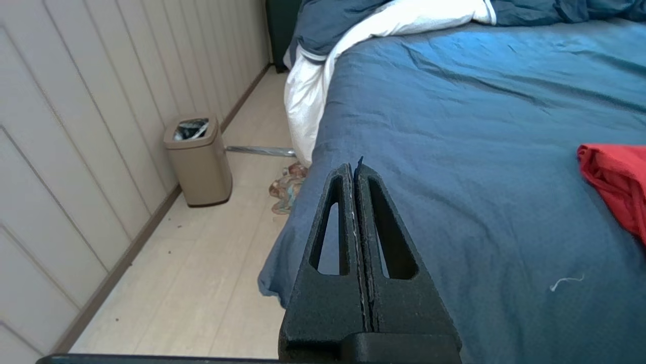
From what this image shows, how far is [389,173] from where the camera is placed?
394mm

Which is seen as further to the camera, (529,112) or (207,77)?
(207,77)

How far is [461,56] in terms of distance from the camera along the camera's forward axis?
2.361 ft

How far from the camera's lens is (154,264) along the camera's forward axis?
89.8cm

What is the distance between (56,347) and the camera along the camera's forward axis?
0.755m

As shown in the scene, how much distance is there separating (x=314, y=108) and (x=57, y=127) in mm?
590

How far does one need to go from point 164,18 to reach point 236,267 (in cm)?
79.8

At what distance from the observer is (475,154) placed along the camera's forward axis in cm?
42.3

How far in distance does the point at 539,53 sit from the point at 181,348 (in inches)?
40.57

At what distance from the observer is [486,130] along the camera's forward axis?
470 millimetres

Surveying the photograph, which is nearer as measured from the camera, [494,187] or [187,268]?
[494,187]

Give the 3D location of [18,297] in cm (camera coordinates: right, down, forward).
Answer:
(-60.2, 21.7, 64.8)

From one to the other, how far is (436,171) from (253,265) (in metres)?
0.643

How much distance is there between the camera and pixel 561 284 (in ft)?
1.096

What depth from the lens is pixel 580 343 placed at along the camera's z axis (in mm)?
344

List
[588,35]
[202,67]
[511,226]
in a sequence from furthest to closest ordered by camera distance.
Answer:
[202,67], [588,35], [511,226]

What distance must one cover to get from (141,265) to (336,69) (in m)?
0.731

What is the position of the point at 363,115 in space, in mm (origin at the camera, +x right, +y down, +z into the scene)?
(62, -112, 511)

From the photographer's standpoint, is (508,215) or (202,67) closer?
(508,215)

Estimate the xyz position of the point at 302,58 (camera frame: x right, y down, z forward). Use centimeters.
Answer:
(-5.8, -34.7, 88.8)

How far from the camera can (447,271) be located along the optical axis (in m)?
0.357

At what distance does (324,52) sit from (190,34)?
609 mm

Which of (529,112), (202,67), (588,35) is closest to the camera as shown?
(529,112)
